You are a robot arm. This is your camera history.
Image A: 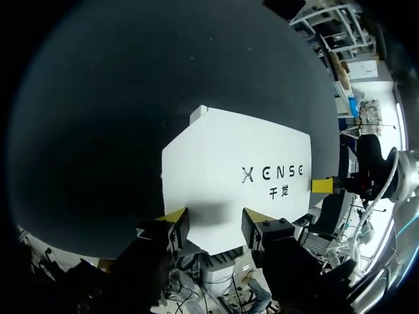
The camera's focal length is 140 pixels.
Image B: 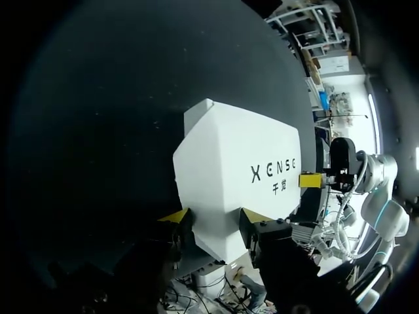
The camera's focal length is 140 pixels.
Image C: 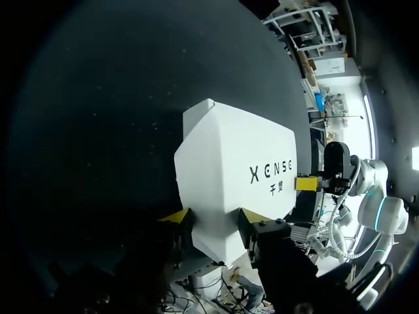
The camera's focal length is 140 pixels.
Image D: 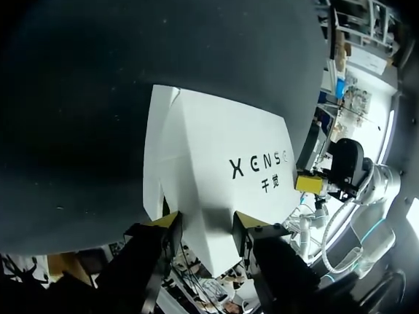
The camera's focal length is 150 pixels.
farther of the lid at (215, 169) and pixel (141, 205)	pixel (141, 205)
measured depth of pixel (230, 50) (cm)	15.4
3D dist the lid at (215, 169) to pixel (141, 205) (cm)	11.5
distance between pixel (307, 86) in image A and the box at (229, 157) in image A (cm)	35.8
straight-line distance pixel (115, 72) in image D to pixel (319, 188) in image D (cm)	27.1
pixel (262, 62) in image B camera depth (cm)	22.8
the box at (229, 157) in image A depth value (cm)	13.0
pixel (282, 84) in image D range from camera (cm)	26.8
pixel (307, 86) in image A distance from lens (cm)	28.2
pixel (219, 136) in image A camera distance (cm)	12.5
